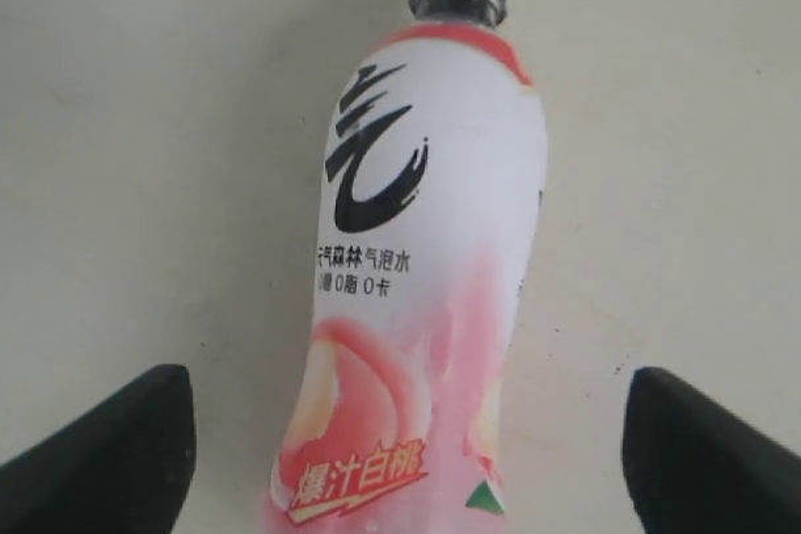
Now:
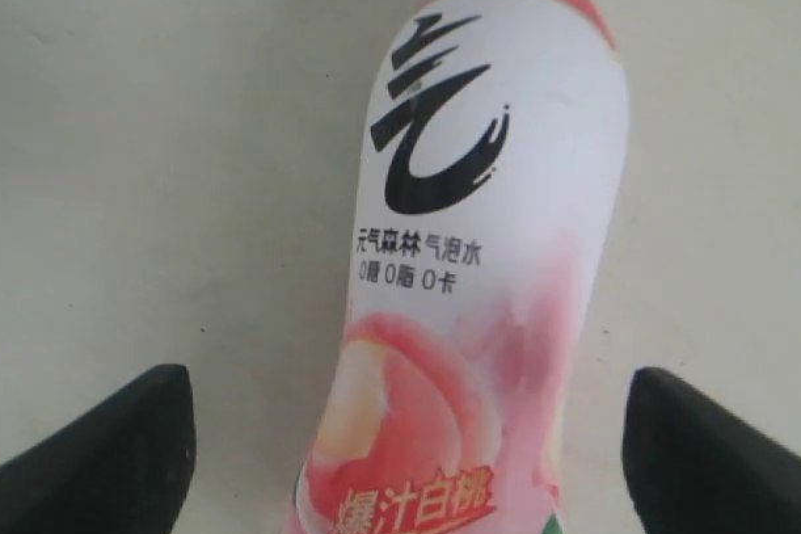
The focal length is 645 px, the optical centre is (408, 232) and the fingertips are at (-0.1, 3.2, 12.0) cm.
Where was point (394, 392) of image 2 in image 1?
[343, 382]
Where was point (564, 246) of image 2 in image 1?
[484, 251]
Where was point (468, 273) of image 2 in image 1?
[399, 279]
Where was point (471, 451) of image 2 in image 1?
[405, 427]
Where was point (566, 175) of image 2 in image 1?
[480, 193]
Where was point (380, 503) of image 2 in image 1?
[331, 472]
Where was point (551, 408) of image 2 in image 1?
[479, 390]
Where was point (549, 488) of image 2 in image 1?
[481, 459]
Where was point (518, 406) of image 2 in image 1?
[446, 388]
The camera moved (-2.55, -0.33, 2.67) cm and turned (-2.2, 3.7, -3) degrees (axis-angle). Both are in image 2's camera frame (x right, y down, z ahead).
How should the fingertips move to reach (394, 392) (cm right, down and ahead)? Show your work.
Match in image 1: (343, 382)
Lens distortion: small
With the camera's turn undone = (343, 382) rotated by (2.2, -3.7, 3) degrees = (294, 353)
Disparity in x = 294 − 394 = -100 px
Pixels from centre = 294 − 408 = -114 px
Depth = (focal length × move right − pixels from centre × move ahead) / disparity = (645 × (-2.55) − (-114) × 2.67) / (-100) = (-1644.75 − (-304.38)) / (-100) = -1340.37 / (-100) = 13.4 cm
Right of the camera = (x − centre x) × depth / focal length = (394 − 408) × 13.4 / 645 = -0.3 cm
Down from the camera = (y − centre y) × depth / focal length = (392 − 232) × 13.4 / 645 = 3.3 cm
From the fingertips = (right, down, depth) − fingertips = (-0.3, 3.3, 13.4) − (-0.1, 3.2, 12.0) = (-0.2, 0.1, 1.4) cm
Between the fingers? maybe
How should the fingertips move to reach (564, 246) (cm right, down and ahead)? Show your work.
Match in image 1: (484, 251)
Lens distortion: small
With the camera's turn undone = (484, 251) rotated by (2.2, -3.7, 3) degrees = (442, 229)
Disparity in x = 442 − 564 = -122 px
Pixels from centre = 442 − 408 = 34 px
Depth = (focal length × move right − pixels from centre × move ahead) / disparity = (645 × (-2.55) − 34 × 2.67) / (-122) = (-1644.75 − 90.78) / (-122) = -1735.53 / (-122) = 14.2 cm
Right of the camera = (x − centre x) × depth / focal length = (564 − 408) × 14.2 / 645 = 3.4 cm
Down from the camera = (y − centre y) × depth / focal length = (246 − 232) × 14.2 / 645 = 0.3 cm
From the fingertips = (right, down, depth) − fingertips = (3.4, 0.3, 14.2) − (-0.1, 3.2, 12.0) = (3.5, -2.9, 2.2) cm
Between the fingers? no
